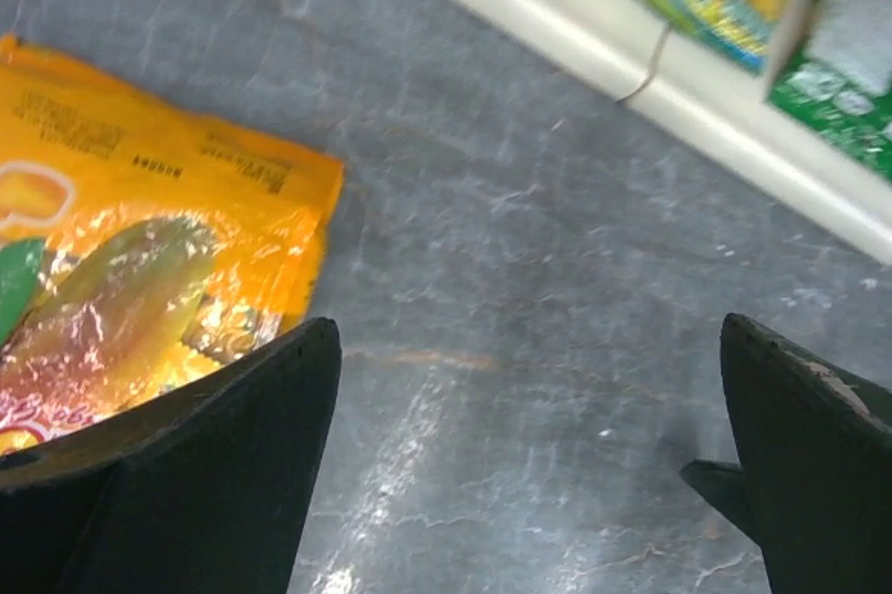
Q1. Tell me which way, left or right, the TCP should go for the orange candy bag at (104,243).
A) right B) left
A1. B

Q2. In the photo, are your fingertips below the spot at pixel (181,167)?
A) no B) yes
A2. B

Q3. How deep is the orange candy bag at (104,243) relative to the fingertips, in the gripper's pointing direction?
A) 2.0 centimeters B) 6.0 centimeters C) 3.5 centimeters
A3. B

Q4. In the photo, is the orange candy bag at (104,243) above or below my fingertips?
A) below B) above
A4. B

